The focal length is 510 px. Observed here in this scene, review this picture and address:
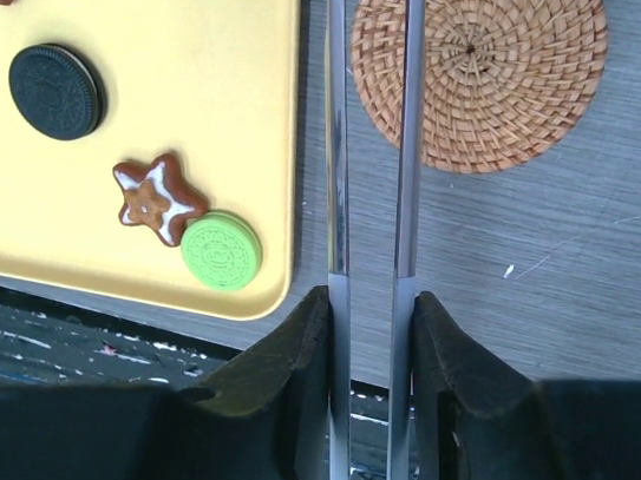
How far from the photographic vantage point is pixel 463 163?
0.761ft

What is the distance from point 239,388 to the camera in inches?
3.13

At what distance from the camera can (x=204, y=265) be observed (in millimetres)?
290

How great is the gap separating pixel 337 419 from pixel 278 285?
0.545 feet

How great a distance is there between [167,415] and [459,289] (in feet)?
0.79

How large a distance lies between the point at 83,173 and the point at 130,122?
46 mm

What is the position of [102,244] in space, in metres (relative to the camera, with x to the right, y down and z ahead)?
(-0.126, 0.003, 0.314)

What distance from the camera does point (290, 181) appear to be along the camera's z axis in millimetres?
252

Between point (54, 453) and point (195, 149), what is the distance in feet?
0.81

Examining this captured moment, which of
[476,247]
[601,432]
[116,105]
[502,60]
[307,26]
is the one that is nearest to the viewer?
[601,432]

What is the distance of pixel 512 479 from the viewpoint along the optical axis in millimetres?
47

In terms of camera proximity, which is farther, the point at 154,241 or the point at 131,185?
the point at 154,241

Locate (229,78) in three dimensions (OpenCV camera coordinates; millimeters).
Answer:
(-42, -77, 249)

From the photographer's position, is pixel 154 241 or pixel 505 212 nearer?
pixel 505 212

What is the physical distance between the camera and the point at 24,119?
0.29 m

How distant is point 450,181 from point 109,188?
186 mm

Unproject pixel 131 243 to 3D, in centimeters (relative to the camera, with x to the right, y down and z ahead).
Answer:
(-10.7, 0.2, 30.8)

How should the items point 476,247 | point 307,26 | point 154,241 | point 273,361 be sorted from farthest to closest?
point 154,241
point 476,247
point 307,26
point 273,361

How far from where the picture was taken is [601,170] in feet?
0.72

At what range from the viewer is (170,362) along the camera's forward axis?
0.35 metres

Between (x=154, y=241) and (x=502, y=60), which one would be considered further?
(x=154, y=241)

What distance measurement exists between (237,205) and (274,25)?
9.3cm

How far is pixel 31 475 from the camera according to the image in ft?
0.11
